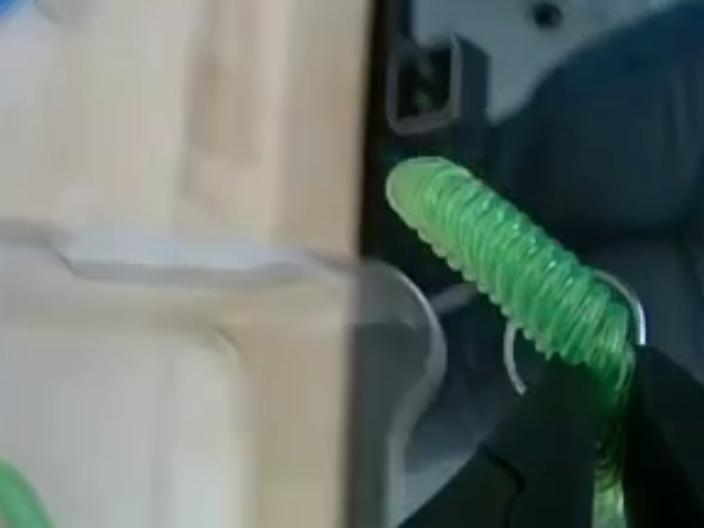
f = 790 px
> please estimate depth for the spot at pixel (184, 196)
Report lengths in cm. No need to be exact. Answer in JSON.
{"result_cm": 35}
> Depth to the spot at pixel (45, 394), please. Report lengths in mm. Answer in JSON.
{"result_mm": 304}
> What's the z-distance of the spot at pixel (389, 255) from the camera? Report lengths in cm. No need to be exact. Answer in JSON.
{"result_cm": 42}
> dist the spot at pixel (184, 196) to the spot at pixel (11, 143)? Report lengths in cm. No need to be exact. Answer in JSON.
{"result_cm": 7}
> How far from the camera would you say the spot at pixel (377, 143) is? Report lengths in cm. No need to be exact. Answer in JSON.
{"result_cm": 41}
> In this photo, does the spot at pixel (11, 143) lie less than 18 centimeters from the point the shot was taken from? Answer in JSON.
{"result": false}
